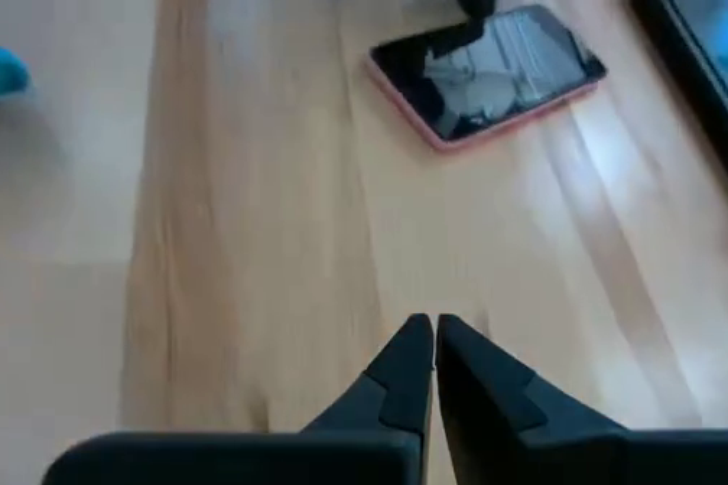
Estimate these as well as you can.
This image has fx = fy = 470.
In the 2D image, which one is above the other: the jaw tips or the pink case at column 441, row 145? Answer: the pink case at column 441, row 145
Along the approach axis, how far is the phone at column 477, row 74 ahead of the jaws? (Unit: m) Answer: 0.201 m
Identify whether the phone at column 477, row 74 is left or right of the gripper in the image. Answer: right
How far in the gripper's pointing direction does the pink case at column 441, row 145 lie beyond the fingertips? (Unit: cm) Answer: 15.4 cm
